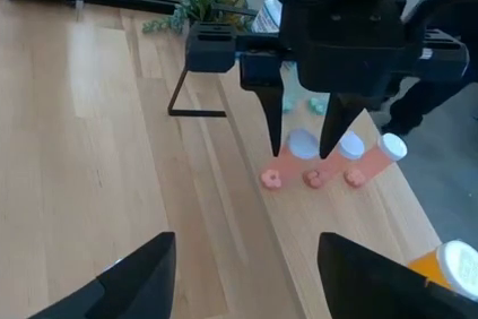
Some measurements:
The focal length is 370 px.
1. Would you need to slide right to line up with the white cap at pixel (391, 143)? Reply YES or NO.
YES.
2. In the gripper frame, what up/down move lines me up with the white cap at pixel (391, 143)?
Down: 2.4 centimeters.
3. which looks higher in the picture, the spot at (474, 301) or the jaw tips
The jaw tips.
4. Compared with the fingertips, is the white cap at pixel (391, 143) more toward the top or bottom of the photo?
Top.
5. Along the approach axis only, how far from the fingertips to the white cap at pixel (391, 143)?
About 23.4 centimeters.
